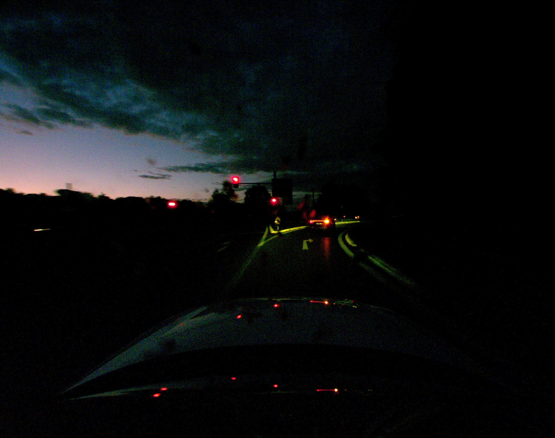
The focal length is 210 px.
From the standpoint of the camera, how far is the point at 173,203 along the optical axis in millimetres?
59927

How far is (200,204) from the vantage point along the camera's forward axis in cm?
6025

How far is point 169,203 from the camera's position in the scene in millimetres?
58459

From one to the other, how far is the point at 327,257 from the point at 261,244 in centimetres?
485

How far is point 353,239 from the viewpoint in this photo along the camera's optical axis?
12.1m

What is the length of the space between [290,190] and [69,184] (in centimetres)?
3139

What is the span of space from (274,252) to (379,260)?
425 centimetres

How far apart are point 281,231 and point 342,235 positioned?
19.7ft

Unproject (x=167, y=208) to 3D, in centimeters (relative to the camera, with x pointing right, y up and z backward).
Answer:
(-3104, 241, -5675)

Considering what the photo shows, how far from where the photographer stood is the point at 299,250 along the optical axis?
9.59 meters

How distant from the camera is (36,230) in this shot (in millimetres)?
30217

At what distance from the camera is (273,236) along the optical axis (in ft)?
52.4

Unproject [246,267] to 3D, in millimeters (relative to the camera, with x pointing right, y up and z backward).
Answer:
(-1078, -1546, -6524)

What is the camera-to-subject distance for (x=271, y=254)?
28.2ft

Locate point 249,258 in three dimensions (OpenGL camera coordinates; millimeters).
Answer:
(-1184, -1519, -7839)

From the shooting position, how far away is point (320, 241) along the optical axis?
12.9 meters

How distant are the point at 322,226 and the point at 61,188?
3505 centimetres
